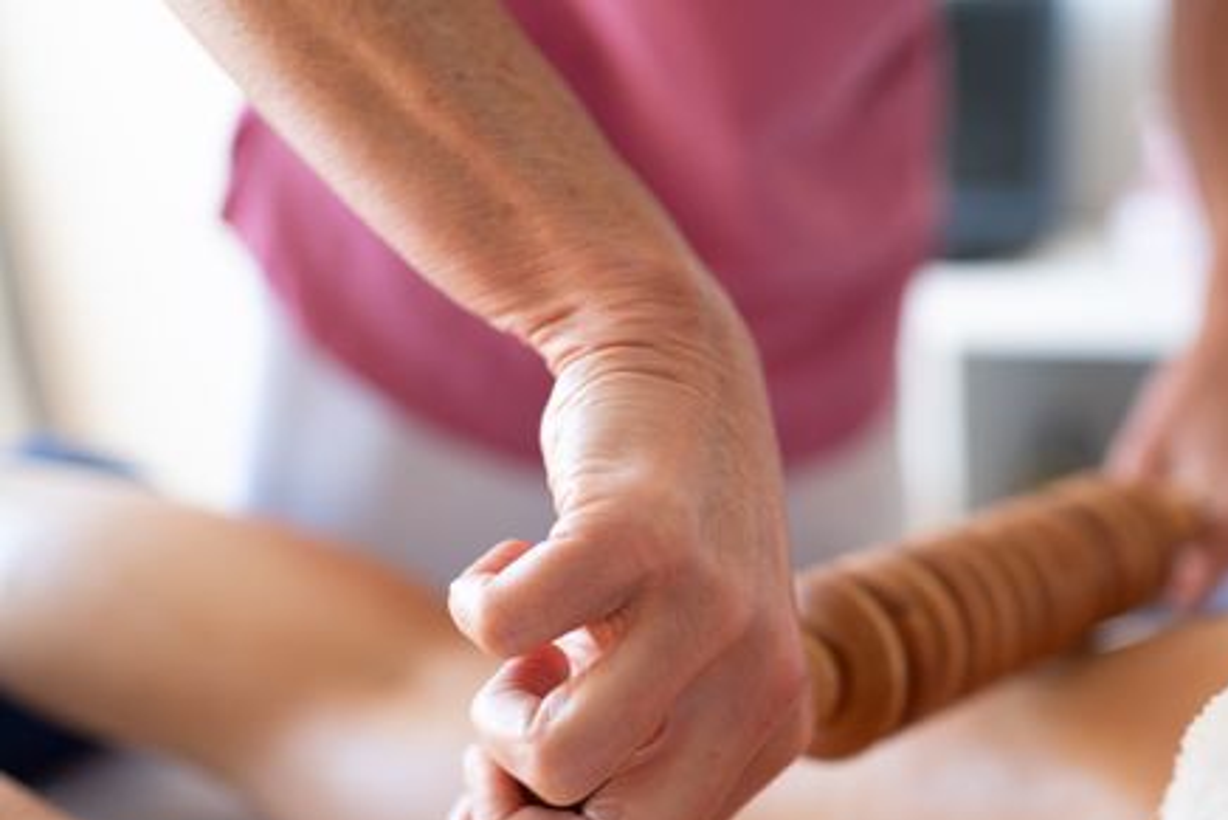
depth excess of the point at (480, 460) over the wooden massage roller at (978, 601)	32.8 cm
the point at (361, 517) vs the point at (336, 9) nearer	the point at (336, 9)
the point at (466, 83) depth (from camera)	94.1 cm
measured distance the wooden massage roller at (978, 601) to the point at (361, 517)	43.7 cm
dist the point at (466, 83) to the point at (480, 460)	49.4 cm
